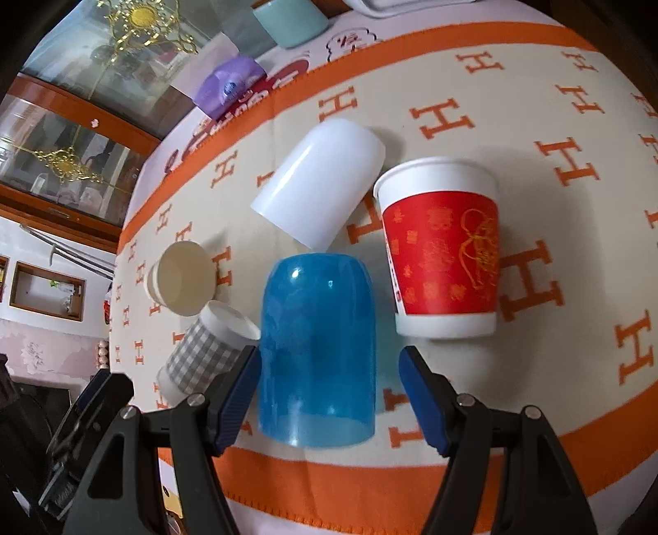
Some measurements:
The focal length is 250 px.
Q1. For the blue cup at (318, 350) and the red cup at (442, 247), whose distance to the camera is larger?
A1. The blue cup

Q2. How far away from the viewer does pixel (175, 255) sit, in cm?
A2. Approximately 21.3 cm

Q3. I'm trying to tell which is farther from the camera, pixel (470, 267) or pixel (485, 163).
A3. Pixel (485, 163)

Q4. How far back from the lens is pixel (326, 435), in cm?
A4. Approximately 11.0 cm

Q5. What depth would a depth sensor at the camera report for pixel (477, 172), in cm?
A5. Approximately 9.3 cm

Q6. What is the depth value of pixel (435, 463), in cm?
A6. Approximately 12.3 cm

